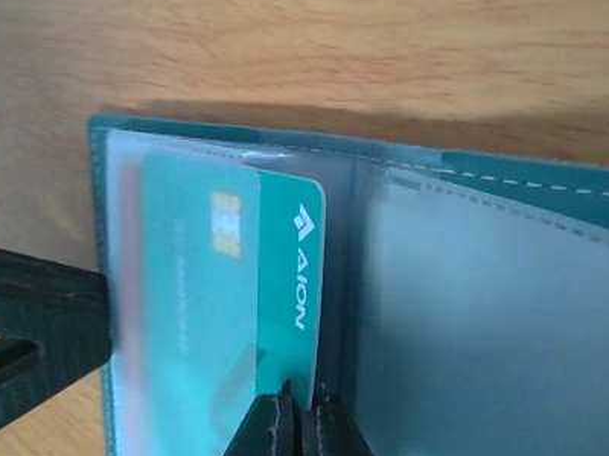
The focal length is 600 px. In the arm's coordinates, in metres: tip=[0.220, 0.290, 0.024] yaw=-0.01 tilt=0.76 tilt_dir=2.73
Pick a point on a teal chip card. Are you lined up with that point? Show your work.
Teal chip card: pixel (209, 312)
Going straight down, the gripper lands at: (297, 426)
Error right in the image ~ -0.024 m
Error up in the image ~ 0.013 m
Image right, in the arm's axes = (cos(yaw), sin(yaw)) = (cos(-0.01), sin(-0.01)) = (1.000, -0.010)
Image up, in the arm's axes = (-sin(yaw), cos(yaw)) = (0.010, 1.000)
Move = error right * image right + error up * image up = -0.024 * (1.000, -0.010) + 0.013 * (0.010, 1.000) = (-0.024, 0.013) m
Goal = tip + move = (0.220, 0.290) + (-0.024, 0.013) = (0.196, 0.303) m
Length of the move = sqrt((-0.024)**2 + 0.013**2) = 0.027 m
Lined up (within 0.02 m)? 0.027 >= 0.02, so no
